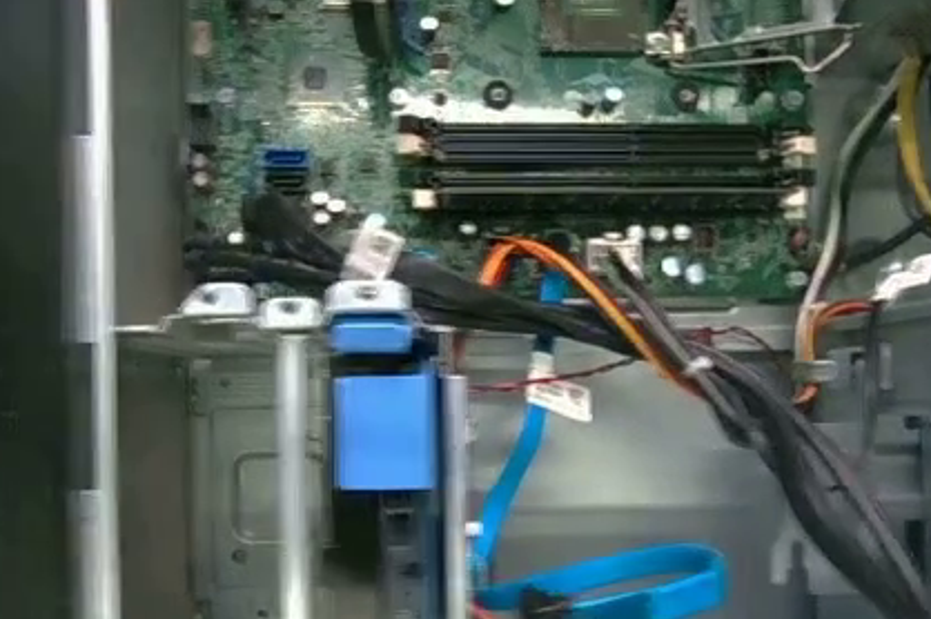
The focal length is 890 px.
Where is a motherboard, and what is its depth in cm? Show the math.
Position in the image: (462, 45)
Endpoints: (190, 72), (816, 72)
Apparent size = 816 - 190 = 626 px
Physical size ≈ 24.4 cm
Depth = focal length × physical size / apparent size = 890 × 24.4 / 626 = 34.7 cm
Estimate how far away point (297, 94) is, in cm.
34.1
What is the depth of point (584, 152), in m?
0.34
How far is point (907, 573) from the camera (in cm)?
24.4
